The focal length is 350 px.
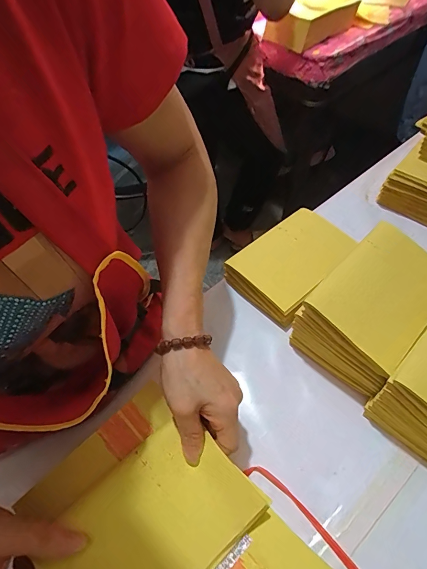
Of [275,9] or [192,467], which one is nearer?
[192,467]

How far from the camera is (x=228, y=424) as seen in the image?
0.29 meters

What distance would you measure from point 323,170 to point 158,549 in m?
1.79

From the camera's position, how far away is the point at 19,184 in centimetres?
18.9

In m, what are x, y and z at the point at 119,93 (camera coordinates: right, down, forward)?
(-0.064, -0.130, 0.249)

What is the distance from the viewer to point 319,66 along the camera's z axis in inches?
43.63

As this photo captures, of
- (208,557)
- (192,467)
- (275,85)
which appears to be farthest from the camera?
(275,85)

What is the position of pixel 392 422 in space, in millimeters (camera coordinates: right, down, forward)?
(190, 147, 359)

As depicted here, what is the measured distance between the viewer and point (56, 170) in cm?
20.6

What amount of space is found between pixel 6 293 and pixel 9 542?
17.3cm

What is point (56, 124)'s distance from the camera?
201 mm

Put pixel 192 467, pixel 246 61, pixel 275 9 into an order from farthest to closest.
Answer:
pixel 246 61, pixel 275 9, pixel 192 467

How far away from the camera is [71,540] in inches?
9.81

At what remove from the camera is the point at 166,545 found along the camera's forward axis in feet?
0.86

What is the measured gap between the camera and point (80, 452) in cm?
31.2

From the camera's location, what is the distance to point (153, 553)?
259 millimetres

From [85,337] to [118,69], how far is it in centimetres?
20.9

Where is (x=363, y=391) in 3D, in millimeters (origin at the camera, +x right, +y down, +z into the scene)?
(173, 124, 393)

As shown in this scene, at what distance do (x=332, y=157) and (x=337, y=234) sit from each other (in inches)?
61.78

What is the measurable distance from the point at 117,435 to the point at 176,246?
0.614 feet

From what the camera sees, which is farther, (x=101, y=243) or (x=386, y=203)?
(x=386, y=203)

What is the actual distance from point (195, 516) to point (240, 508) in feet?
0.12
